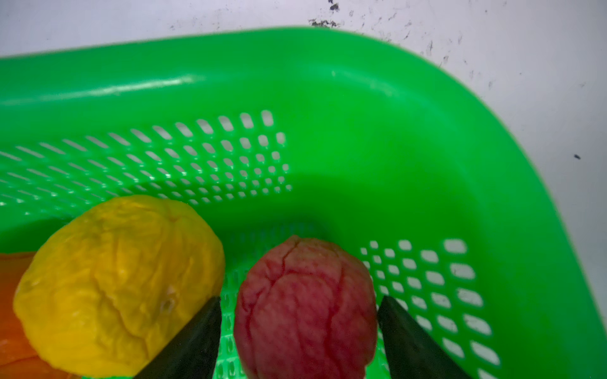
Q: Calculate the distance from the surface at column 450, row 41 to the red fruit at column 305, row 312. Reply in plain English.
A: About 22.5 centimeters, straight-line.
Q: In this photo, does the red fruit at column 305, row 312 lie less than 3 centimeters from the point the shot was taken from?
A: no
Q: From the camera, how far is the surface at column 75, row 234? Reply in plain English.
A: I'd estimate 8.2 centimeters.
Q: Pick the farther one: the surface at column 450, row 41 or the surface at column 285, row 158. Reply in plain English.
A: The surface at column 450, row 41, I'd say.
Q: Estimate the true distance between the surface at column 86, row 266 and the surface at column 313, row 243. Reply in plain English.
A: 8.5 centimeters
Q: Which is further into the scene, the surface at column 287, row 232 or the surface at column 313, row 243? Reply in plain English.
A: That's the surface at column 287, row 232.
Q: Where along the depth axis is the surface at column 86, row 266, counting from the camera? Reply in plain English.
A: Close to 7.5 centimeters.
Q: For this image, determine the depth of the surface at column 474, row 258. Reply in plain English.
A: Its depth is about 6.3 centimeters.
